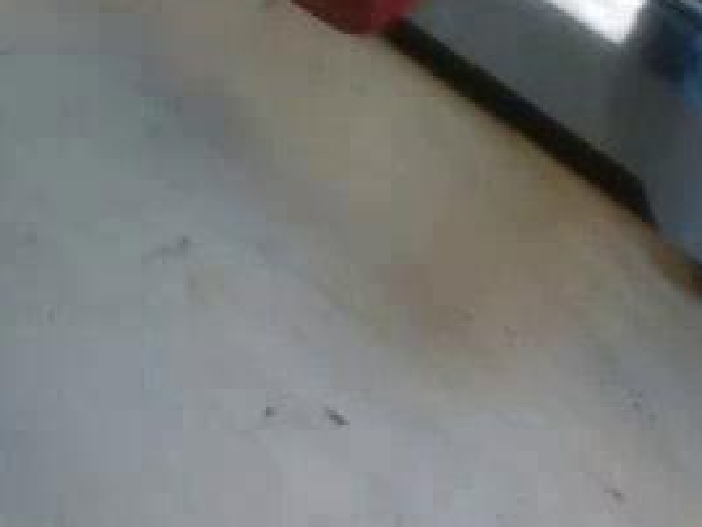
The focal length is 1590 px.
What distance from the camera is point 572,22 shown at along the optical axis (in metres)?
0.318

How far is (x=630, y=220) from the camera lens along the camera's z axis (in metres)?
0.352

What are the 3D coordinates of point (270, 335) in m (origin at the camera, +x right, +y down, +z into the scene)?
(-0.017, 0.015, 0.334)

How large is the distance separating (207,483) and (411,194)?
3.17 inches

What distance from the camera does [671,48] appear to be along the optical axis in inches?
12.22

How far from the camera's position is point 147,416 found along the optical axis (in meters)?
0.324

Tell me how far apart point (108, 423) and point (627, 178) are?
0.127 meters

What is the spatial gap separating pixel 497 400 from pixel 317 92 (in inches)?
3.39

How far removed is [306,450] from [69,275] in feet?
0.212

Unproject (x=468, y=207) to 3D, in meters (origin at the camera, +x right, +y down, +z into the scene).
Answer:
(0.026, -0.012, 0.352)

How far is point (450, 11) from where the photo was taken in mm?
338

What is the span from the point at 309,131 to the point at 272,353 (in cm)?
5.7

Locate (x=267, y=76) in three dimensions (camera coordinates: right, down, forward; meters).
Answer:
(-0.019, -0.043, 0.368)

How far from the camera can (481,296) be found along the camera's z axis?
0.341m

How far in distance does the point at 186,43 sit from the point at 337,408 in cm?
10.0

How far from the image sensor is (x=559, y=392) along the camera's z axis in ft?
1.082

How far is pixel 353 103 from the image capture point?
0.365 meters

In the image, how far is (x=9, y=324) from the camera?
333 mm
